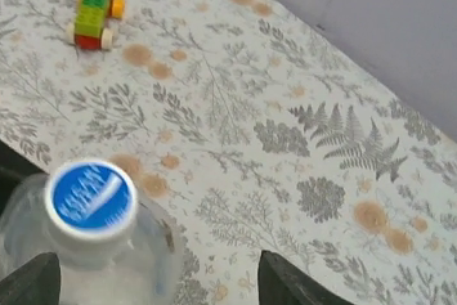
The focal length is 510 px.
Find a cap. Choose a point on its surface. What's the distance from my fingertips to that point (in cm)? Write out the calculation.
Where the fingertips would meet: at (159, 263), depth ≈ 14.9 cm
Cap: at (90, 196), depth ≈ 15.9 cm
Forward = object depth - fingertip depth = 15.9 - 14.9 = 1.0 cm
Right of the fingertips ≈ -2.2 cm
Down from the fingertips ≈ -2.0 cm
Total distance = √(forward² + right² + down²) = √(1.0² + (-2.2)² + (-2.0)²) = 3.1 cm
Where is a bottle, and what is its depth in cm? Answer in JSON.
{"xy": [116, 243], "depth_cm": 16.2}
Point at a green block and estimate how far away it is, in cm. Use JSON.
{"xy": [90, 19], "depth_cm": 63.7}
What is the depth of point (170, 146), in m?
0.606
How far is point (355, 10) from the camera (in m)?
0.678
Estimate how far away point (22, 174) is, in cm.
22.2
